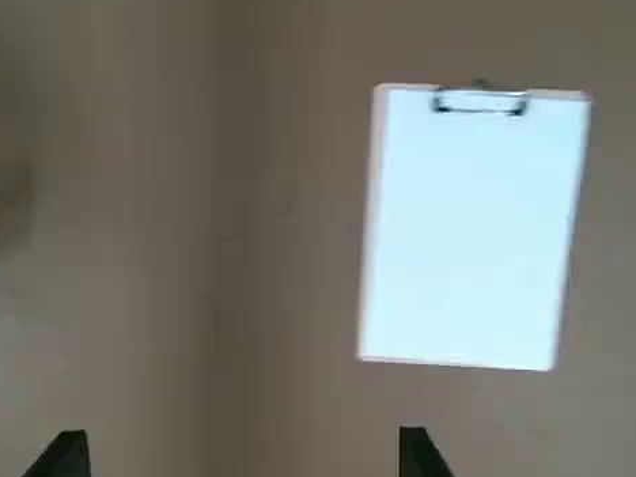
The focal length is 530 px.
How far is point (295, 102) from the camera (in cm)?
57.1
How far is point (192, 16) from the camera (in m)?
0.565
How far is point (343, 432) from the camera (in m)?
0.618
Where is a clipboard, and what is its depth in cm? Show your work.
Position in the image: (476, 166)
Edge pixels: (463, 364), (483, 85)
Size in pixels = √((483 − 463)² + (364 − 85)²) = 280 px
True size ≈ 30.9 cm
Distance = focal length × true size / size in pixels = 530 × 30.9 / 280 = 58.5 cm
